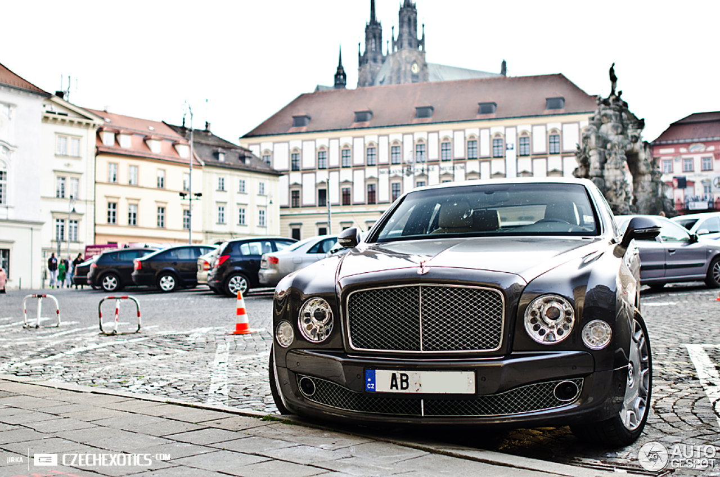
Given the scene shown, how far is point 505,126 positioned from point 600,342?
245 ft

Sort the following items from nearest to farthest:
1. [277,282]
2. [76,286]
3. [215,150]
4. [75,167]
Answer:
[277,282] < [76,286] < [75,167] < [215,150]

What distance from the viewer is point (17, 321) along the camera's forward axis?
15.6 m

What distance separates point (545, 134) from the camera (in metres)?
75.5

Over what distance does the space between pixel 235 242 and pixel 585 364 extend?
18.8 metres

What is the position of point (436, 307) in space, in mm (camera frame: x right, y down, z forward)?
(419, 376, 4250)

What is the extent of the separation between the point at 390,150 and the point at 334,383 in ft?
249

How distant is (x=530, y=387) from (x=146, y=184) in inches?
2577

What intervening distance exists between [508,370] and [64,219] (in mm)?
60702

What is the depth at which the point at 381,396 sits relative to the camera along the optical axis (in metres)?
4.33

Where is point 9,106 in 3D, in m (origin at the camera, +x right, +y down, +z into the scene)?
(-19.29, -7.27, 42.88)

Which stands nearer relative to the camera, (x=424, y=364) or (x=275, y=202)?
(x=424, y=364)

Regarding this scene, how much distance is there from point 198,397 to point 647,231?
12.3ft

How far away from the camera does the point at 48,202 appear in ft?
194

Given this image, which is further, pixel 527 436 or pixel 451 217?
pixel 451 217

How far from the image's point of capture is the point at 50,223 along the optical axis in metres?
59.1

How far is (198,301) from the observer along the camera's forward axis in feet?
67.7

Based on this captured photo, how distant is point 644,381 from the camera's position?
4754 millimetres

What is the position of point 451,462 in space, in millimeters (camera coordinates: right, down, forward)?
(469, 1141, 3973)

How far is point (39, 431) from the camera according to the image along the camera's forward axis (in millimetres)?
4832

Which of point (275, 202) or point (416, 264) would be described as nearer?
point (416, 264)

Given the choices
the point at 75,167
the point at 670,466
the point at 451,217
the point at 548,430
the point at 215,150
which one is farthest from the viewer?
the point at 215,150

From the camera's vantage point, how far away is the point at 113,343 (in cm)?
1092
